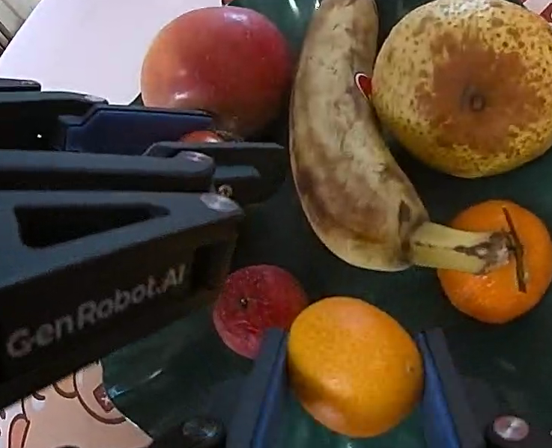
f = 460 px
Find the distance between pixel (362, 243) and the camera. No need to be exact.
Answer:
Approx. 13 cm.
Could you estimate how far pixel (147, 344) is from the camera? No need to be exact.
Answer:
Approx. 19 cm.
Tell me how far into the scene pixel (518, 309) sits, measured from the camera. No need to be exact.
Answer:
Approx. 13 cm.
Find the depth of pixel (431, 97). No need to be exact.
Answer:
Approx. 13 cm.
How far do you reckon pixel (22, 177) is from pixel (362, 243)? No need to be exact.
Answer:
Approx. 9 cm.
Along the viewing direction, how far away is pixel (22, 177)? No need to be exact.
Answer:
Approx. 7 cm.
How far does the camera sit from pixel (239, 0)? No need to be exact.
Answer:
Approx. 22 cm.
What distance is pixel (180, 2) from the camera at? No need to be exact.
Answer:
Approx. 29 cm.
